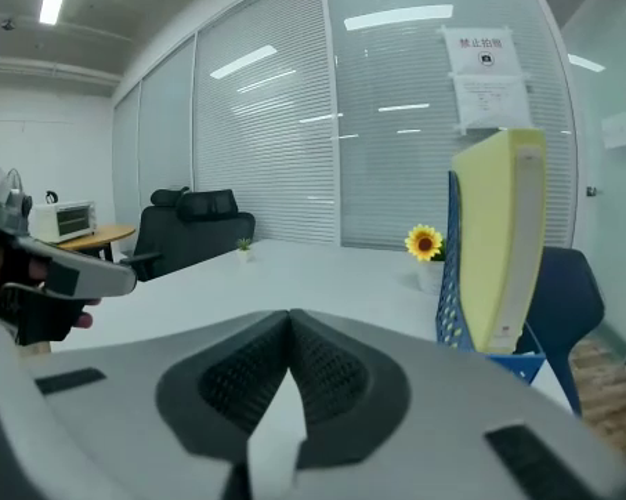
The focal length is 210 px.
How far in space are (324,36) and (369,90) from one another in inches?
15.69

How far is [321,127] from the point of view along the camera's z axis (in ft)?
2.854

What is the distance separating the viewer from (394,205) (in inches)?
34.03

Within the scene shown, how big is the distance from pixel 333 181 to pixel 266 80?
707mm

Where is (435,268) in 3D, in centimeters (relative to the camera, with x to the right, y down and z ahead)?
(30.6, 5.4, 49.8)

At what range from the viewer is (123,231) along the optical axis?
129.1 cm

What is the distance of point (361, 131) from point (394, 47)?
0.427 metres

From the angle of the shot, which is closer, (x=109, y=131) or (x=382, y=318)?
(x=382, y=318)

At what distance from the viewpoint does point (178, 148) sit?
131.0 centimetres

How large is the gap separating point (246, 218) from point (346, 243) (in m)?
0.540

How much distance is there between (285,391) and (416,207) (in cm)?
80.9

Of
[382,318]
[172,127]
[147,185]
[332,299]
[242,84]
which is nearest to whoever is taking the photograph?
[382,318]

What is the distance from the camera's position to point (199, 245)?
3.432 feet

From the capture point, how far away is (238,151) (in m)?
1.093

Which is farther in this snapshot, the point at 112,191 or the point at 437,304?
the point at 112,191

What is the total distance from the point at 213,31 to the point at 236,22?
261 millimetres

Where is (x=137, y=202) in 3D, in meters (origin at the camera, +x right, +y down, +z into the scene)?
(-1.968, -0.461, 1.822)

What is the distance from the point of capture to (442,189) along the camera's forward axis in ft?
2.519

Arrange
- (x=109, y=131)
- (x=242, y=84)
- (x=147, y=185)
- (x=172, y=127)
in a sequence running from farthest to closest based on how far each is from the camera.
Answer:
1. (x=109, y=131)
2. (x=147, y=185)
3. (x=172, y=127)
4. (x=242, y=84)

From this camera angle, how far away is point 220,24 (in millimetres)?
861

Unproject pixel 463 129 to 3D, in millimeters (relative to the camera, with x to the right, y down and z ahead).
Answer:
(611, -440, 648)

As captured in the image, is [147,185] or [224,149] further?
[147,185]

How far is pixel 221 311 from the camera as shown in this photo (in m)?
0.483
